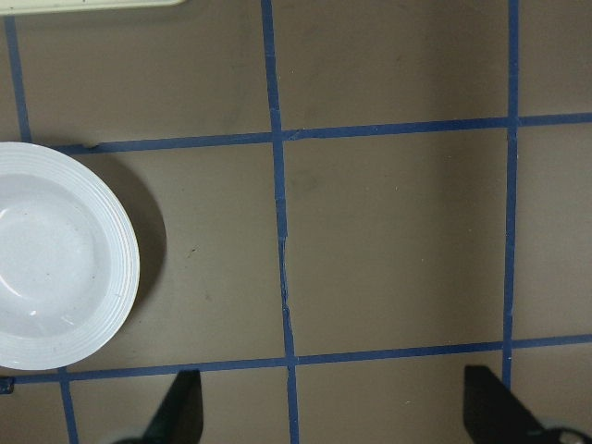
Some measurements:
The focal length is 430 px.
[request] Say the depth of the spot at <228, 252>. Measure in centimetres. Reply in plain English.
[reply] Looking through the camera, the spot at <228, 252> is about 44.7 cm away.
[request] Checking: how far is the spot at <416, 322> from my camera right now, in centimetres? Reply in plain English.
[reply] The picture puts the spot at <416, 322> at a depth of 46.6 cm.
[request] Could you estimate how far the spot at <240, 354> is from the camera, in centimetres? Reply in plain English.
[reply] Relative to the camera, the spot at <240, 354> sits at a depth of 46.5 cm.
[request] How far is the spot at <531, 67> located from the spot at <416, 322>, in centimetres? Reply in plain English.
[reply] Going straight from the spot at <531, 67> to the spot at <416, 322> covers 28.5 cm.
[request] Depth estimate for the spot at <331, 340>, please. Measure in centimetres. Reply in plain English.
[reply] The distance between the lens and the spot at <331, 340> is 46.6 cm.
[request] How far does the spot at <462, 90> lie from the point of view of this shot, in centimetres? Reply in plain English.
[reply] The distance from the camera to the spot at <462, 90> comes out to 42.9 cm.
